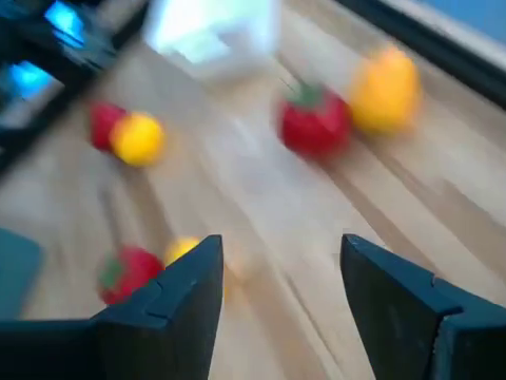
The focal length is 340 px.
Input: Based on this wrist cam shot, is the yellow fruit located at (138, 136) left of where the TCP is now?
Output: Yes.
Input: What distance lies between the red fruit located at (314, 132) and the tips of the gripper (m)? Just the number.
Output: 0.199
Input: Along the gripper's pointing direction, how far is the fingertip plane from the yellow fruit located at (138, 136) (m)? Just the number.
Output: 0.337
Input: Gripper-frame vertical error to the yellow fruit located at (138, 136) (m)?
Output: 0.033 down
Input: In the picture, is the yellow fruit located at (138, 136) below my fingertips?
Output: No.
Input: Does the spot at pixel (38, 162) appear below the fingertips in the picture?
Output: No.
